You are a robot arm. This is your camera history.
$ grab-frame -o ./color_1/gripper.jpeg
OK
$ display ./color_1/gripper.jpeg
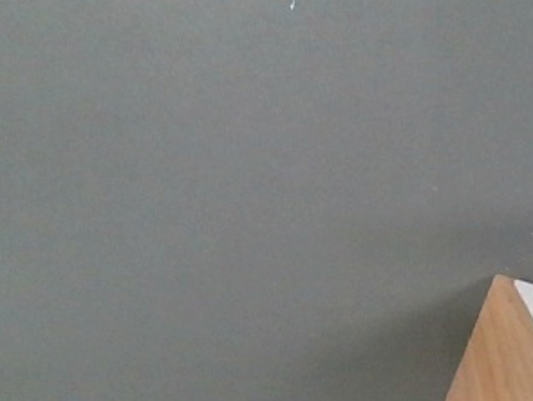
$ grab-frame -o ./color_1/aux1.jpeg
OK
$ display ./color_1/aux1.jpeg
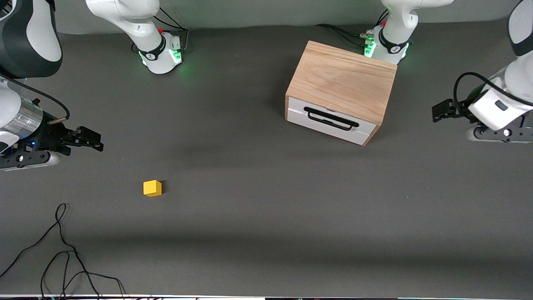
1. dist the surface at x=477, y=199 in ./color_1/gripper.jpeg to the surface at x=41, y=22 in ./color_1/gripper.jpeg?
0.346 meters or so.
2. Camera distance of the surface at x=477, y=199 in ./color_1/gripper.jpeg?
0.522 meters or so.
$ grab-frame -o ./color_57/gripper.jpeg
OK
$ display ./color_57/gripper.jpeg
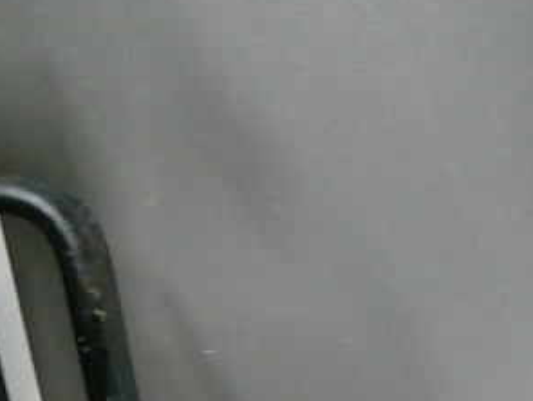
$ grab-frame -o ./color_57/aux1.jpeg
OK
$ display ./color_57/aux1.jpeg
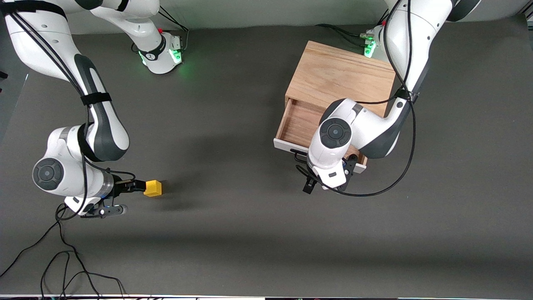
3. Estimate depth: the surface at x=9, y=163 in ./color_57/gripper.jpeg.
The camera is 0.299 meters from the surface at x=9, y=163 in ./color_57/gripper.jpeg.
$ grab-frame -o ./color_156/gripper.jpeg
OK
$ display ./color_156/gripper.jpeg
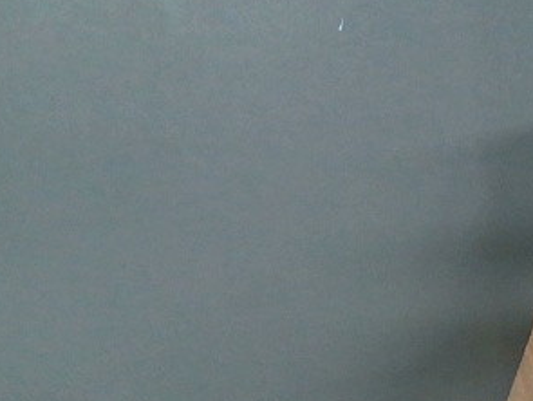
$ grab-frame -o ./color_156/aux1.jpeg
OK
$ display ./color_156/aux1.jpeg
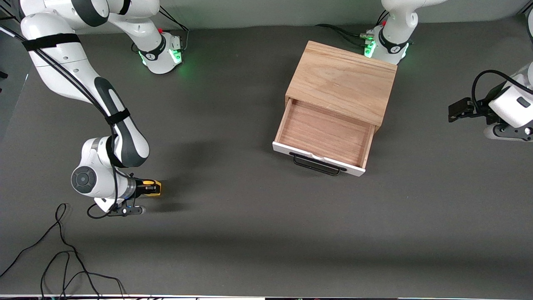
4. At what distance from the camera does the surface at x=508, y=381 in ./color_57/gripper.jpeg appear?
Around 0.283 meters.
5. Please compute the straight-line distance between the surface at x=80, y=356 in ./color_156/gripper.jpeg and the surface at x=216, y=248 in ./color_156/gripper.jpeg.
Around 0.153 meters.
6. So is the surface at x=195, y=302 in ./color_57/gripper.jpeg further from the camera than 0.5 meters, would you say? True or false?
false
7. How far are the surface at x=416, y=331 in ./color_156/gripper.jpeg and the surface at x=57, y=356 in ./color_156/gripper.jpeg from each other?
Roughly 0.302 meters in a straight line.
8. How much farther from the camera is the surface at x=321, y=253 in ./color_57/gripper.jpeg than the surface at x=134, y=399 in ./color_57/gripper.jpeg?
0.146 meters farther.
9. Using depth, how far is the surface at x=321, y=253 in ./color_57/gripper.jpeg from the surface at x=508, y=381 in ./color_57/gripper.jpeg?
My estimate is 0.098 meters.
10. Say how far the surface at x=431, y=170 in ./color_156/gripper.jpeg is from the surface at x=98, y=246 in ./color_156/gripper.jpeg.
0.270 meters or so.
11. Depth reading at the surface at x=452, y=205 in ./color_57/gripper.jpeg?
I'd say 0.281 meters.
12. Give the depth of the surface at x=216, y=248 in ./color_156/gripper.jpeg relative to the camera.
About 0.568 meters from the camera.
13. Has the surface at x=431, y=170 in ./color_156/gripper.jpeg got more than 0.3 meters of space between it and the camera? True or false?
true
